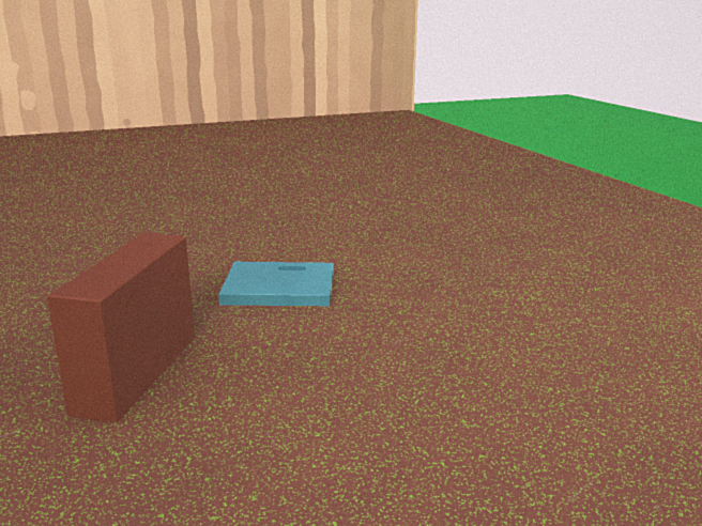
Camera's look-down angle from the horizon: 23°
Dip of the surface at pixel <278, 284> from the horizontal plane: 0°
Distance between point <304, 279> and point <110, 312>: 19 cm
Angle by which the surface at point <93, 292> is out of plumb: 90°
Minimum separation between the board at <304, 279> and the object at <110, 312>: 5 cm
